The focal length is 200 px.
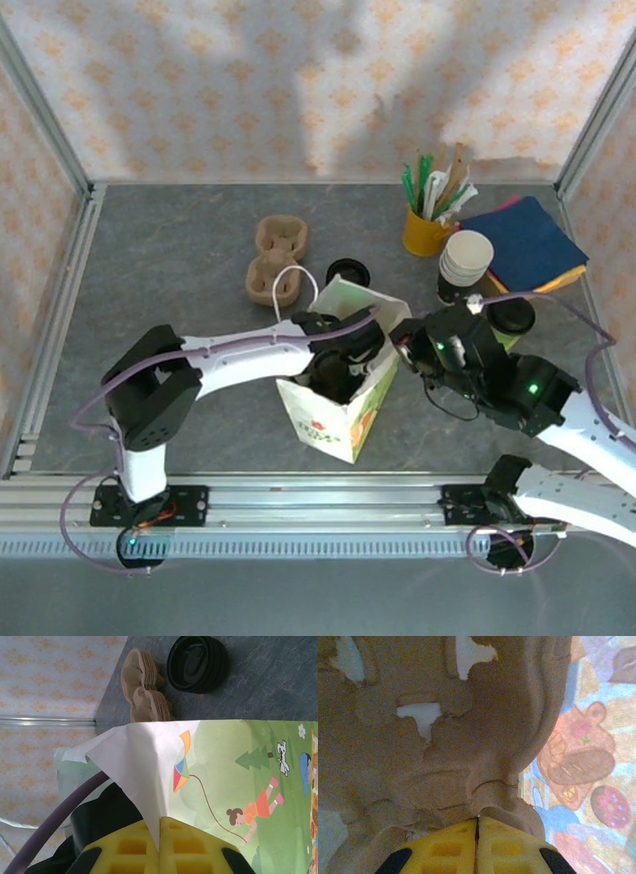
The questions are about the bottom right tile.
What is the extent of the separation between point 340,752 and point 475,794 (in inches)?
2.64

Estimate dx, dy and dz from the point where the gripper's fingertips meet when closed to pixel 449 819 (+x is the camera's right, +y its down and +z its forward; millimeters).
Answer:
(-13, -3, 3)

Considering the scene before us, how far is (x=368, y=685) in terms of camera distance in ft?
0.299

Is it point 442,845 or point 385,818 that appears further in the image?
point 385,818

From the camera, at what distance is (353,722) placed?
9.2cm

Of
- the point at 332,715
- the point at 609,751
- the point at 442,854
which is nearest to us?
the point at 442,854

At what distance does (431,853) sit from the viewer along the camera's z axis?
2.50 inches

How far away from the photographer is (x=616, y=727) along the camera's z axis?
14.7 cm

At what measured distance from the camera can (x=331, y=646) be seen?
0.270 feet

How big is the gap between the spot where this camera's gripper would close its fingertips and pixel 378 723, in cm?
7.0

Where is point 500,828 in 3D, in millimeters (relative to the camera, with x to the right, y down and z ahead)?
(10, 29, 77)

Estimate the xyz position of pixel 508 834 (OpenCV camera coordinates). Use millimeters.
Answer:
(13, 30, 73)

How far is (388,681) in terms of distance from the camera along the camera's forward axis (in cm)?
9.3

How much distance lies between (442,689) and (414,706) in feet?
0.055

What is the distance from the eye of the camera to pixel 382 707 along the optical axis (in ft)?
0.310

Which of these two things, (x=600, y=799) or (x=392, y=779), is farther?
(x=600, y=799)

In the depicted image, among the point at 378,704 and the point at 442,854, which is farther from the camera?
the point at 378,704

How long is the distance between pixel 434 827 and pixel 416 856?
0.126ft

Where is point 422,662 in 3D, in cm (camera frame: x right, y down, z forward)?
(-2.5, -4.5, 9.3)

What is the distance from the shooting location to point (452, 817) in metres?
0.097

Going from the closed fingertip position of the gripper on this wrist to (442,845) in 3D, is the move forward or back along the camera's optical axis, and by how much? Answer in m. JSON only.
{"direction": "back", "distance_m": 0.024}

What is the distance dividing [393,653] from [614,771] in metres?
0.183

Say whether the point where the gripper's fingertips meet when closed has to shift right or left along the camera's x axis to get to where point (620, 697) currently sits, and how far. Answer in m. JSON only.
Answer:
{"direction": "right", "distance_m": 0.101}

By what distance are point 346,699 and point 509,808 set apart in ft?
0.311

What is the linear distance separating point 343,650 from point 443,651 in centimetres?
4.3

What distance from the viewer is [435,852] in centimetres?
6.4

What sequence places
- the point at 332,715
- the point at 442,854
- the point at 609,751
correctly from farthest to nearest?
the point at 609,751 > the point at 332,715 > the point at 442,854
